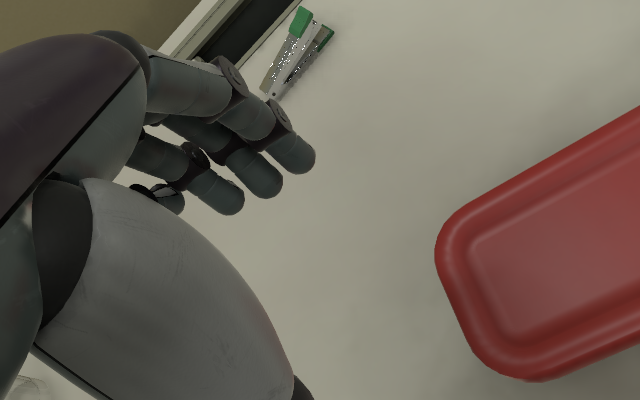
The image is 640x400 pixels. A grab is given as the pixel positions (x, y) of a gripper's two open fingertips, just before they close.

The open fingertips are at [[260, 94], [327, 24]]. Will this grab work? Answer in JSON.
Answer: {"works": true}

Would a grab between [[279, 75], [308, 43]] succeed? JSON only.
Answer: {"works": false, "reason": "too_narrow"}

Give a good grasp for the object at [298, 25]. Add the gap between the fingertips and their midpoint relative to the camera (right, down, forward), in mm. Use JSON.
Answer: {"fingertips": [[263, 98], [326, 23]], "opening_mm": 90, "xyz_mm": [-24, -130, 534]}

